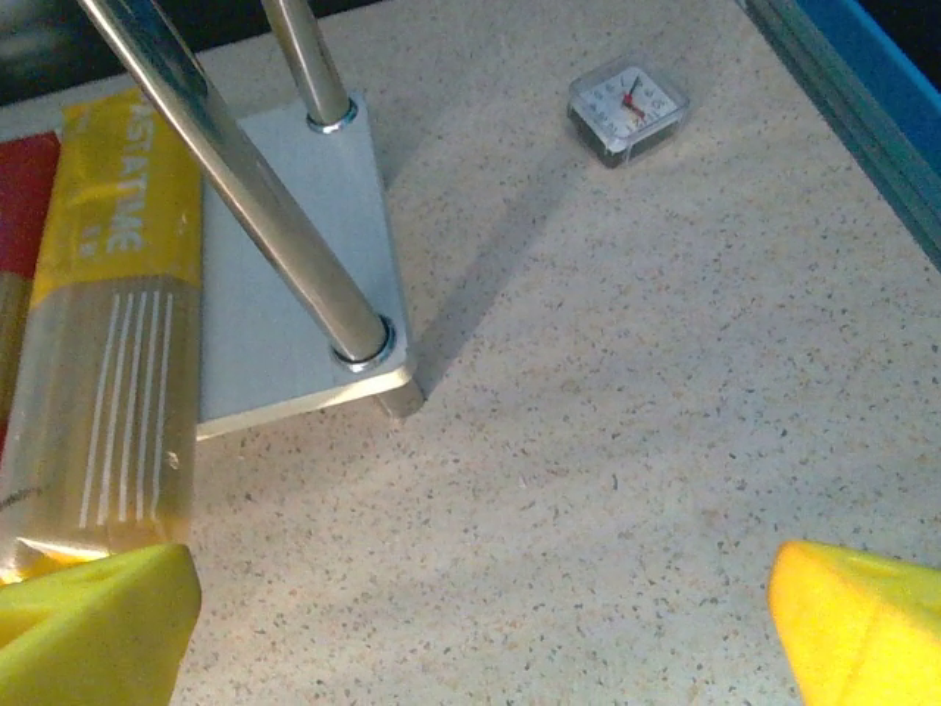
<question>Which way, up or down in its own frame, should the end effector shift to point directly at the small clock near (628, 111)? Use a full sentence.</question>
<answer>In the gripper's frame, the vertical direction toward the small clock near (628, 111) is up.</answer>
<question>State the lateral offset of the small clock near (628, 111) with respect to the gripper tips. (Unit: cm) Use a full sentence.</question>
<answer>Seen from the wrist camera, the small clock near (628, 111) is offset from the fingertips by 9.6 cm right.</answer>
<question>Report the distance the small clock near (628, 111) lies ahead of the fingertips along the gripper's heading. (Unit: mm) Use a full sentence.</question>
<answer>Along where the gripper points, the separation between its tips and the small clock near (628, 111) is 329 mm.</answer>
